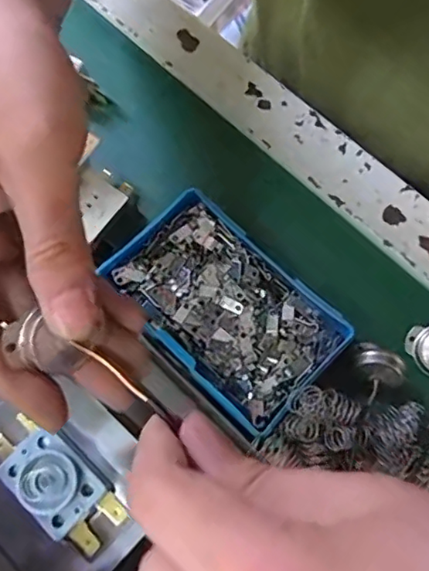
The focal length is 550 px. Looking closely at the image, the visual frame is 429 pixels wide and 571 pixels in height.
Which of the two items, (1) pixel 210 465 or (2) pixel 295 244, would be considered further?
(2) pixel 295 244

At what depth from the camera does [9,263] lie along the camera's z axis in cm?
19.0

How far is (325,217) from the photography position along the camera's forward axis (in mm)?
363

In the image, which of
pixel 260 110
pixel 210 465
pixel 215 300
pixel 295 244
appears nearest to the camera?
pixel 210 465

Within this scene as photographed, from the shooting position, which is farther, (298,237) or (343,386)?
(298,237)

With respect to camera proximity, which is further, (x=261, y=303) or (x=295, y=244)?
(x=295, y=244)

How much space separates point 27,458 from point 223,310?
0.387ft

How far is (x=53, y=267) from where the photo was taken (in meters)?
0.173

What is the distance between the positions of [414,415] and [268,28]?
0.904 feet

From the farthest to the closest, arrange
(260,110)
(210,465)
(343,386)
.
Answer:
(260,110)
(343,386)
(210,465)

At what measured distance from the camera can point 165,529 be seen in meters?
0.128

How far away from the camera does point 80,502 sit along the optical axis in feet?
0.707

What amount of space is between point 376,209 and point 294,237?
6.9 centimetres

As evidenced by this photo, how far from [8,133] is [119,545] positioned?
15.9 centimetres

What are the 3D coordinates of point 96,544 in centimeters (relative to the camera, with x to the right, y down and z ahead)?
(-4.6, 10.2, 22.0)

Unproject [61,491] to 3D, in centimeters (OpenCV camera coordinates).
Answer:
(-5.8, 7.9, 21.5)

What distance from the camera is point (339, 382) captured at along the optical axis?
263 mm

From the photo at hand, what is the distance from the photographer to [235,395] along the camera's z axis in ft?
0.894

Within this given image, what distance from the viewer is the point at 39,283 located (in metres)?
0.176

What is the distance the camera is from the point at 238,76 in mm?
332

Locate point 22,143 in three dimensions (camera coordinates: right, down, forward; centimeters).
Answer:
(-5.5, -4.1, 16.0)

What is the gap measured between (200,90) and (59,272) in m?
0.199

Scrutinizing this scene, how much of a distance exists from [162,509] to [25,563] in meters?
0.122
